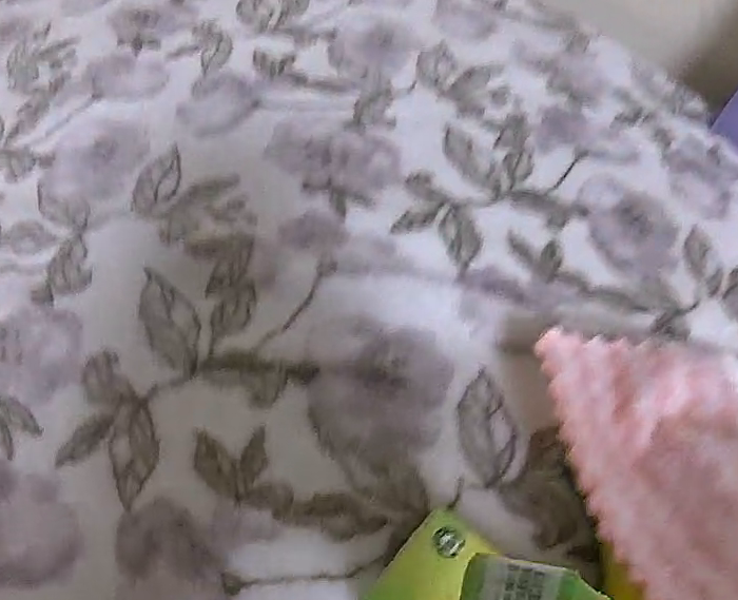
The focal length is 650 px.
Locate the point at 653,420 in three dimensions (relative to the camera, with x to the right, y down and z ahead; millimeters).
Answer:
(109, 44, 229)

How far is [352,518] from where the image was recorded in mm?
237

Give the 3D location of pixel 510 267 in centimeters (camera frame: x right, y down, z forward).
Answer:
(7.0, -1.7, 32.2)

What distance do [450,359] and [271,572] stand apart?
120 mm

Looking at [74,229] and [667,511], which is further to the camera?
[74,229]

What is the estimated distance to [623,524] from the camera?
0.635 ft

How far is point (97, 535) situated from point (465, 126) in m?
0.298

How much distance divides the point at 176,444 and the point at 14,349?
0.315 ft

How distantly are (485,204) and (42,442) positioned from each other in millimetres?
247

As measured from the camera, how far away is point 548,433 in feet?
0.878

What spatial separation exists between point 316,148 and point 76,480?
0.211 meters

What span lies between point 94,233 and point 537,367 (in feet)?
0.742

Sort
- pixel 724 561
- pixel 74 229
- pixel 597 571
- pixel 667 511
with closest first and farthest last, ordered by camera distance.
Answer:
1. pixel 724 561
2. pixel 667 511
3. pixel 597 571
4. pixel 74 229

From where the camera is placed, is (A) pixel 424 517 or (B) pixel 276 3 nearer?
(A) pixel 424 517

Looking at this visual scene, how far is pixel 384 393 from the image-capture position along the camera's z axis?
0.885ft

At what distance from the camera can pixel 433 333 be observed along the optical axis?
0.289 metres

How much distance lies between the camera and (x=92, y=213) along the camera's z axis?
314 millimetres

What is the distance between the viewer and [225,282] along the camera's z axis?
295 millimetres

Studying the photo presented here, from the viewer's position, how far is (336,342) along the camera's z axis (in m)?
0.282

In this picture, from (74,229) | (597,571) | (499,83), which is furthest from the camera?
(499,83)

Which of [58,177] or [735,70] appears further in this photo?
[735,70]

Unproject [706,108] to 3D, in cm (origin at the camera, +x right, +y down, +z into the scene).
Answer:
(25.6, -17.1, 46.0)

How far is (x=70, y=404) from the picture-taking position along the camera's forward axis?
0.253 metres
